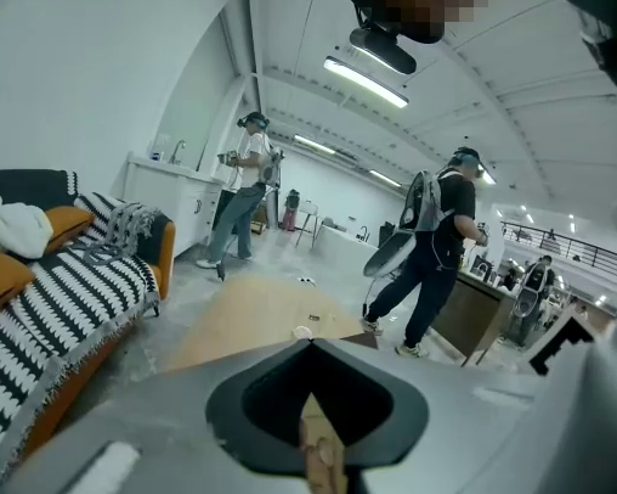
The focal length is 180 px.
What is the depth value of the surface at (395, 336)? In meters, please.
1.455 m.
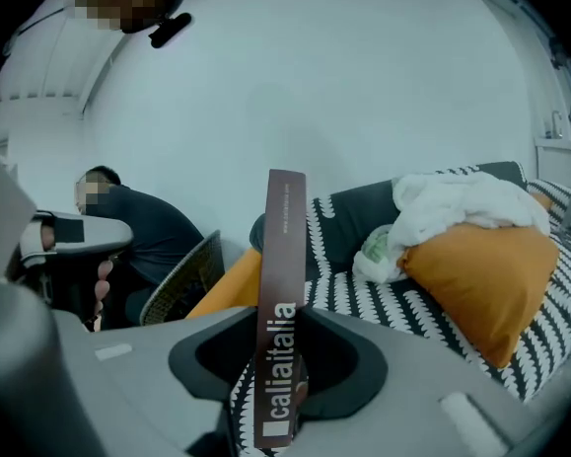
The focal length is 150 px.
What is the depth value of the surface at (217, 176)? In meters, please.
0.643 m.
